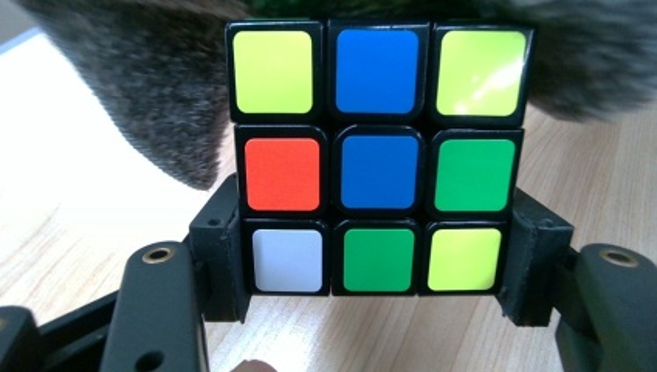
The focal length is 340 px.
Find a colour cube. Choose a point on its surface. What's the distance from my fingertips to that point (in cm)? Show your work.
Where the fingertips would meet: pixel (358, 205), depth ≈ 11.2 cm
Colour cube: pixel (377, 104), depth ≈ 7.1 cm
Forward = object depth - fingertip depth = 7.1 - 11.2 = -4.1 cm
Right of the fingertips ≈ 0.0 cm
Down from the fingertips ≈ -2.4 cm
Total distance = √(forward² + right² + down²) = √((-4.1)² + 0.0² + (-2.4)²) = 4.8 cm
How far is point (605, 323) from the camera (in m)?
0.06
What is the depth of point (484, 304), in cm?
13.9
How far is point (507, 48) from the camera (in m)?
0.07
